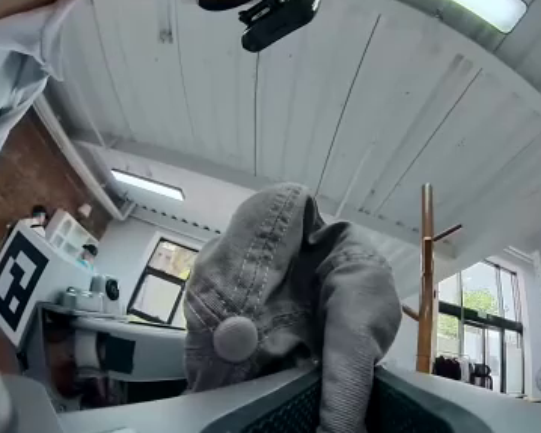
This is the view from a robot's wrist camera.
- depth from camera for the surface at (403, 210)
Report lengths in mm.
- It's about 2212 millimetres away.
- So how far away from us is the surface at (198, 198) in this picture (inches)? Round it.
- Roughly 147 inches from the viewpoint.
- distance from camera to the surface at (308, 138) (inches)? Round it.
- 81 inches from the camera.
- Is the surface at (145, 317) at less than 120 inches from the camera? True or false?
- false
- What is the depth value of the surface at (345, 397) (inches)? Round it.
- About 3 inches.
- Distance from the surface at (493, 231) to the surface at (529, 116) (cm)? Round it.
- approx 131 centimetres
